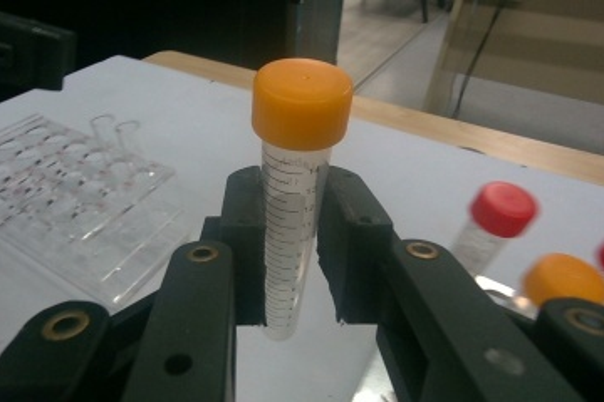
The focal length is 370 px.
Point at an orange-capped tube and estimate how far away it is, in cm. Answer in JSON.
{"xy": [302, 89], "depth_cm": 6.6}
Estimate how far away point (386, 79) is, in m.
2.202
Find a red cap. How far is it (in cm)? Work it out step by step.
Location: (504, 208)
Opposite edges: (488, 232), (518, 187)
Apparent span = √((518 - 488)² + (232 - 187)²) = 54 px
Physical span ≈ 2.1 cm
Depth = focal length · physical span / apparent span = 370 · 2.1 / 54 = 14.4 cm
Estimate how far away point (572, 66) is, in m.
1.199
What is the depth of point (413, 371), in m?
0.068
